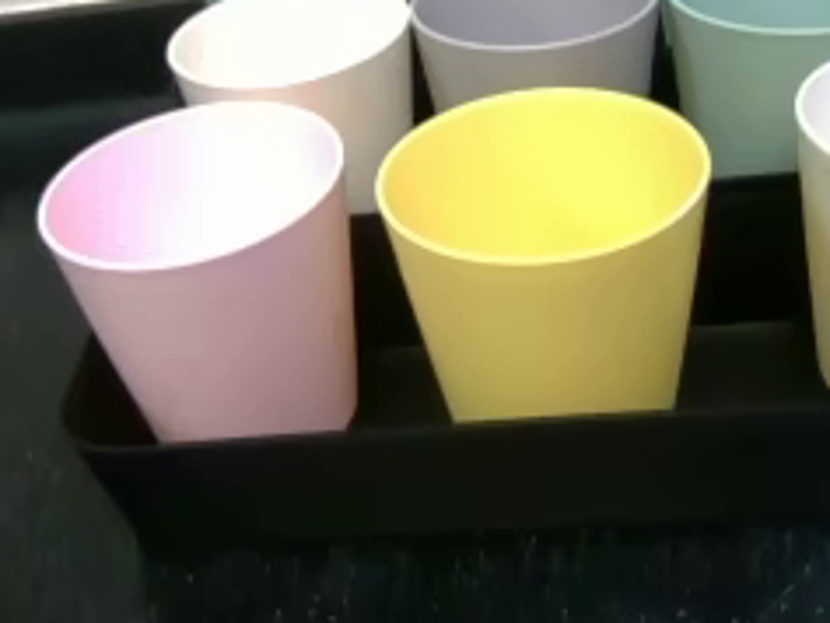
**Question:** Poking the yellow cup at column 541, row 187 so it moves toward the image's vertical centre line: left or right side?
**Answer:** Right.

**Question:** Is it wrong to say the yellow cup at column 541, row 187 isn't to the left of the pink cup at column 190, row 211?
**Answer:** No.

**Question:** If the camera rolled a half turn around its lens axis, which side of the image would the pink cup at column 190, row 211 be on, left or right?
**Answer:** Right.

